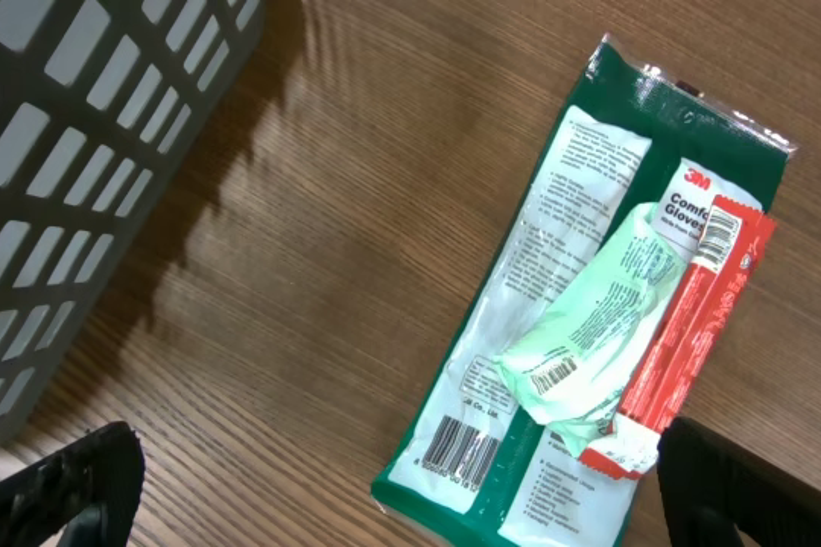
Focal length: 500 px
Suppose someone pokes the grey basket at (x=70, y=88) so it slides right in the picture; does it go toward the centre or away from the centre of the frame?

toward the centre

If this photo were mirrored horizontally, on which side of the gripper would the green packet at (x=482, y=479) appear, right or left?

left

